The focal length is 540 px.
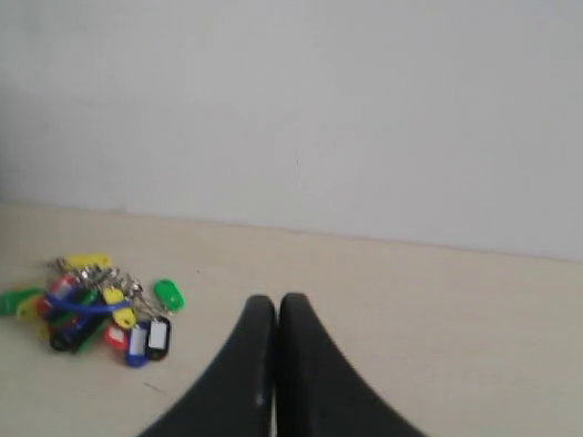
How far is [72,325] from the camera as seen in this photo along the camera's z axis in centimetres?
49.1

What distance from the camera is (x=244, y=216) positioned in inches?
25.73

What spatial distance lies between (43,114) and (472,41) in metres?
0.452

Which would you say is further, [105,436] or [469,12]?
[469,12]

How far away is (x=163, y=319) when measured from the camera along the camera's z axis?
0.524m

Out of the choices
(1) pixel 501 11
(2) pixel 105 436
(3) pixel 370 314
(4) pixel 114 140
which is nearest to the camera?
(2) pixel 105 436

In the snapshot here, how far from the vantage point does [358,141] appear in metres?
0.582

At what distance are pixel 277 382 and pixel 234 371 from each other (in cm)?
1.6

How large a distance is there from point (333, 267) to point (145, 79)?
285mm

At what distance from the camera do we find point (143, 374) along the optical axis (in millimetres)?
482

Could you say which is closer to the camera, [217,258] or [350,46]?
[350,46]

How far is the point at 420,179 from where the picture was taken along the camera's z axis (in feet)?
1.980

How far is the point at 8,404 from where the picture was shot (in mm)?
448

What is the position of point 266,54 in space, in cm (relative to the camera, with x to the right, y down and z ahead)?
(-2.5, -16.2, 53.4)

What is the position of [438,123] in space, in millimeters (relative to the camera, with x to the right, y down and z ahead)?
(151, -98, 563)

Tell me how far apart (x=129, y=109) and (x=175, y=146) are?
6.3cm

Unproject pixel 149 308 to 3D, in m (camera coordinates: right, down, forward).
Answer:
(-0.138, 0.087, 0.534)

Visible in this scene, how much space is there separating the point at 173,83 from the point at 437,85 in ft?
0.879

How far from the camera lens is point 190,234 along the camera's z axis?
64.3cm

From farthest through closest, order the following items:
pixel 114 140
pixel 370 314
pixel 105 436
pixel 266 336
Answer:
1. pixel 114 140
2. pixel 370 314
3. pixel 105 436
4. pixel 266 336

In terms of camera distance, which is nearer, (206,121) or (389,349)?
(389,349)

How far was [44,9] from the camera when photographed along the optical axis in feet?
1.720

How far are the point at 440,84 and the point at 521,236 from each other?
0.217 meters
